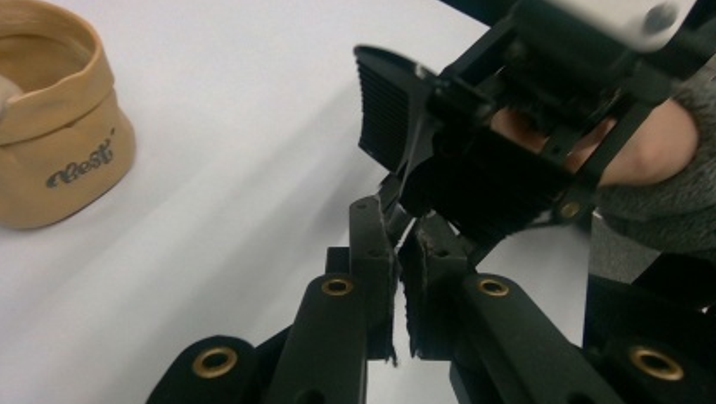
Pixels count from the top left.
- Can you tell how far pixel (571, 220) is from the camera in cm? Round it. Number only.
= 16
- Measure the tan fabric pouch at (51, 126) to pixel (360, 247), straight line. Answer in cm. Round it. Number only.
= 16
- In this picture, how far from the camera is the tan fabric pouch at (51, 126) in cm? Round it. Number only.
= 16
